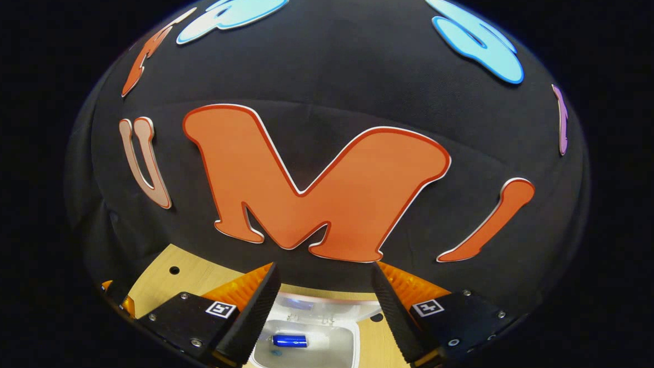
Determine the distance from point 204,120 to point 424,227. Give it in millimeters. A rough figure will do. -> 383 millimetres
Measure how far point 227,104 and point 354,247 are from each other. Give it in millimeters. A rough figure will do. -> 306 millimetres
I want to know how far point 306,127 is from the camera. Give it in millimeters. A rough figure will do. -> 186 millimetres
Estimate depth: point 227,104. Give it in millimeters. A rough figure will do. -> 169 millimetres
Answer this for the image: point 424,227 closer to the camera than point 405,143? -> no
what depth is point 204,120 at
Give it in millimeters. A rough figure will do. -> 174 millimetres
Distance of point 216,138 from the lens? Give it in millimeters. A rough figure will do. -> 189 millimetres
